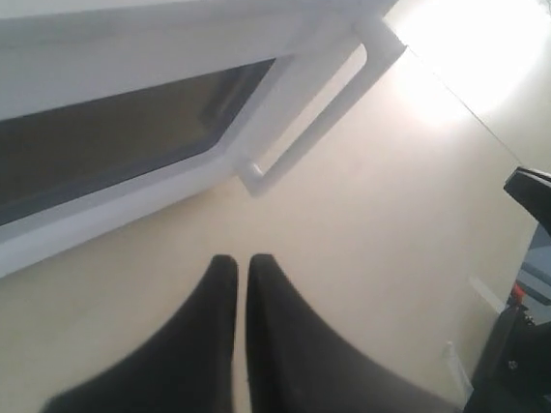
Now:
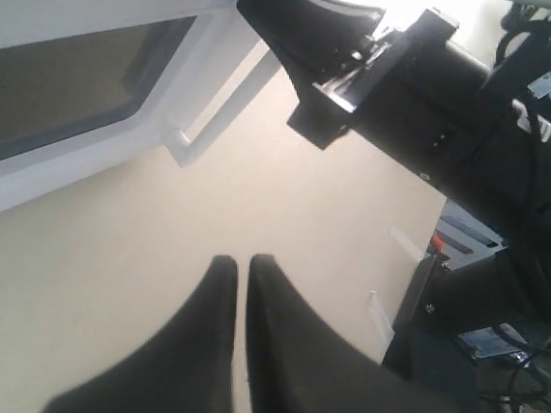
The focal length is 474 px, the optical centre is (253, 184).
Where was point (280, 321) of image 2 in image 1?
on the gripper
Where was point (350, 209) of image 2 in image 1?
[425, 254]
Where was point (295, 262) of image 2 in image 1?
[368, 307]
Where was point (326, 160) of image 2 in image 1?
[399, 202]
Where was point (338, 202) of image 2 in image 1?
[413, 246]
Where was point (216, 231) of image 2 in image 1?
[289, 271]
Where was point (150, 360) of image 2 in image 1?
on the gripper
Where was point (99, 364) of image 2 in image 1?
hidden
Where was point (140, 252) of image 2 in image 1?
hidden
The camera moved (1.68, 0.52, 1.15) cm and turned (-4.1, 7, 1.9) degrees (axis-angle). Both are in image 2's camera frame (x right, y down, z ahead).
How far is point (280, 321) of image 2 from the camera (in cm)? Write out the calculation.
In image 1: it moves with the camera, so can't triangulate
Estimated depth ≈ 8.6 cm
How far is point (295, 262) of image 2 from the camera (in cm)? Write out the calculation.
In image 1: (368, 307)
Lens distortion: small
Without the rotation = (368, 307) rotated by (4.1, -7, -1.9) degrees = (310, 266)
Parallax in x = 310 − 295 = 15 px
Pixels from centre = 310 − 253 = 57 px
Depth = (focal length × move right − pixels from centre × move ahead) / parallax = (474 × 1.68 − 57 × 1.15) / 15 = (796.32 − 65.55) / 15 = 730.77 / 15 = 48.7 cm
